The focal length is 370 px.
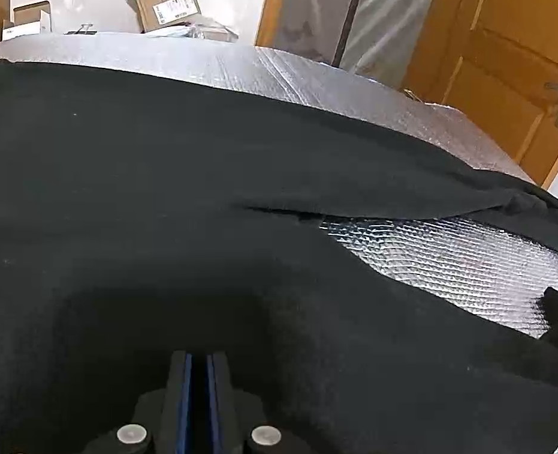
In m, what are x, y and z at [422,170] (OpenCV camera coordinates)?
(0.119, -0.047, 0.284)

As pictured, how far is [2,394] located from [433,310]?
0.588 feet

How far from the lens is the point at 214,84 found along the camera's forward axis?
0.354 metres

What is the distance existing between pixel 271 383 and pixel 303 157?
0.475 ft

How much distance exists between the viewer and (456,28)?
1.333 m

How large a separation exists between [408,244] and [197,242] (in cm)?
14.5

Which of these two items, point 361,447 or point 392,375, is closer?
point 361,447

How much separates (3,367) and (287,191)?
153 mm

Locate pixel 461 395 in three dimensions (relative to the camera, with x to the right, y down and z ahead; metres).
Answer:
(0.081, 0.067, 0.131)

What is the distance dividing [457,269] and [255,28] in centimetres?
129.3

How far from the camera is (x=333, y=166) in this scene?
0.230 metres

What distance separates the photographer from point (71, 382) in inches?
3.70

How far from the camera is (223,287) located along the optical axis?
5.36 inches

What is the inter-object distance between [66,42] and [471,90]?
139.7cm

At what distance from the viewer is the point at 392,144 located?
29.9cm

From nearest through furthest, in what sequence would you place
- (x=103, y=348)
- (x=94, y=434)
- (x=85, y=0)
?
(x=94, y=434), (x=103, y=348), (x=85, y=0)

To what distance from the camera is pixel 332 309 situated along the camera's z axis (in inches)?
5.68

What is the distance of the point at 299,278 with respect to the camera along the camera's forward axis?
0.150 metres

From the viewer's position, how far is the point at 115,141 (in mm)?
183

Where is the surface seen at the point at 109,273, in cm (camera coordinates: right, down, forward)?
(-6.2, 1.7, 12.4)

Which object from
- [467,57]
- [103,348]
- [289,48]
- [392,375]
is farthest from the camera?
[289,48]

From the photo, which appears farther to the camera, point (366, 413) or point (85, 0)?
point (85, 0)
